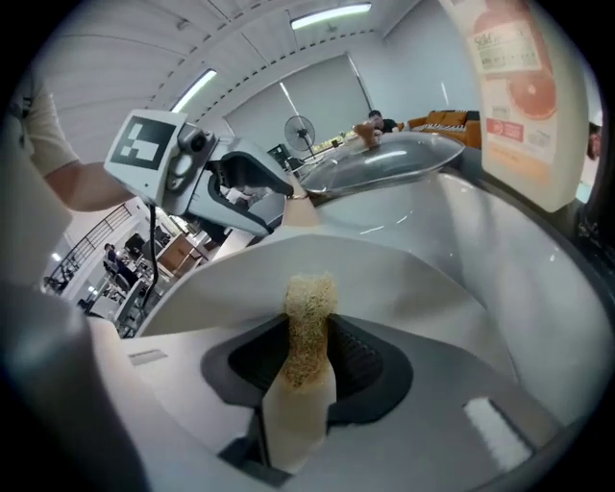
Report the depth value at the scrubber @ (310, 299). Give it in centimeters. 10.5 centimeters
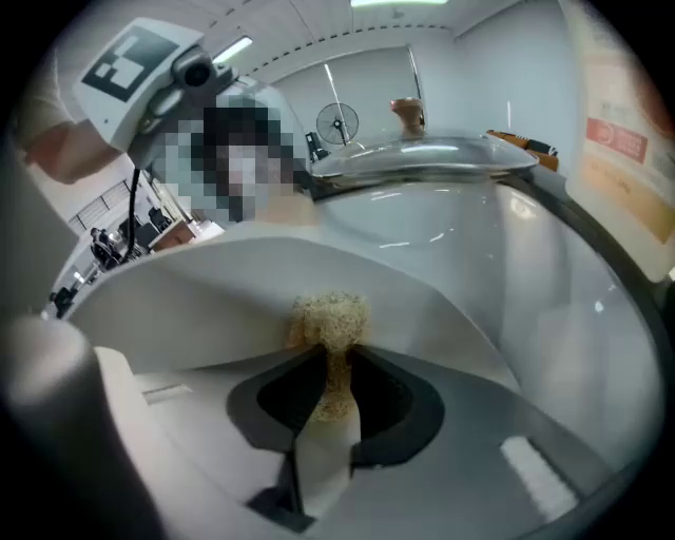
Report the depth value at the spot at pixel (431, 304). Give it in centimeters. 12.2 centimeters
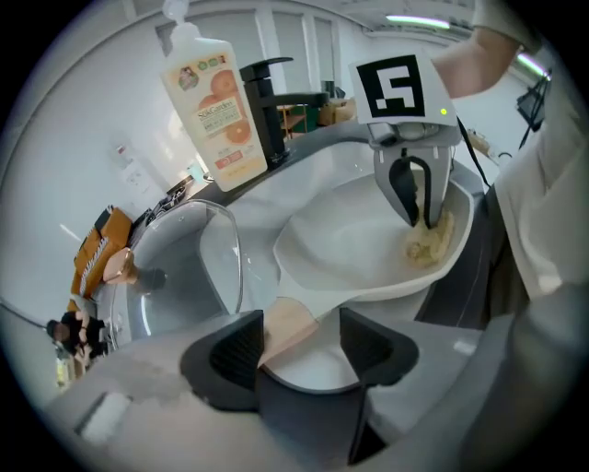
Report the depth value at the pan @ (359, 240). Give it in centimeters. 27.3 centimeters
